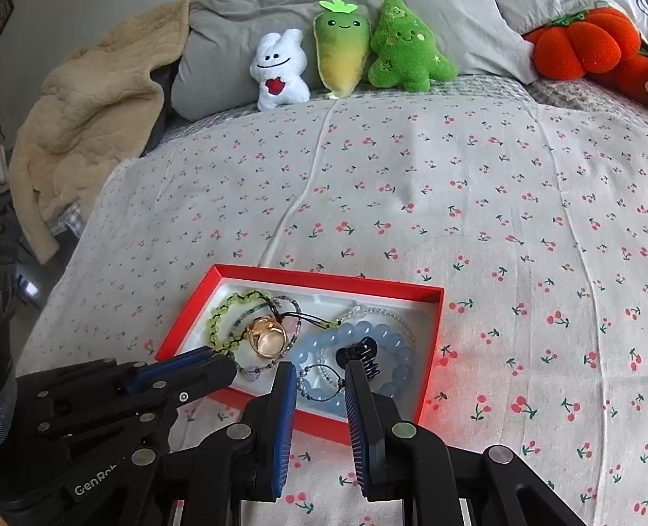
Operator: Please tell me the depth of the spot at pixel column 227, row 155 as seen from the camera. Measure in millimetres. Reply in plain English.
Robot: Somewhere near 454 millimetres.
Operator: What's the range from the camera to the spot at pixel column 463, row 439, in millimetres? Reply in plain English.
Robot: 154 millimetres from the camera.
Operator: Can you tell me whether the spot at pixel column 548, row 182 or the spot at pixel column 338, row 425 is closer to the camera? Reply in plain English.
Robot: The spot at pixel column 338, row 425 is nearer.
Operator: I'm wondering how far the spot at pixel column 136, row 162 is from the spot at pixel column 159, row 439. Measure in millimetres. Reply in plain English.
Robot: That's roughly 735 millimetres.
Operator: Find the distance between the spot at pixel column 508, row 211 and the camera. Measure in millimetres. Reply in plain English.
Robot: Estimated at 272 millimetres.
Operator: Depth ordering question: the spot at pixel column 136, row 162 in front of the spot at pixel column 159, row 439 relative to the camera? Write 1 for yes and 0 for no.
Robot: 0
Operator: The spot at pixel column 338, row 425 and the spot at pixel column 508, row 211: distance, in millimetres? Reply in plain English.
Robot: It comes to 254 millimetres.
